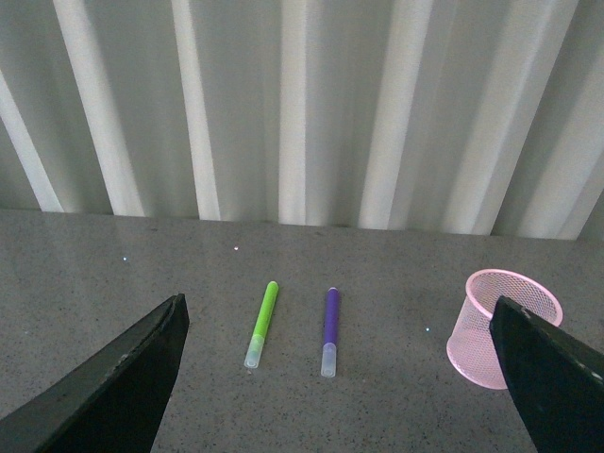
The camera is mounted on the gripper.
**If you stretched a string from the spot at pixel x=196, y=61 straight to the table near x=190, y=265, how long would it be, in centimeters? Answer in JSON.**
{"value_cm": 29.0}

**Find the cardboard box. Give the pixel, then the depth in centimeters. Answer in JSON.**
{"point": null, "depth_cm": null}

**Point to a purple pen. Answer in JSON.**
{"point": [330, 326]}

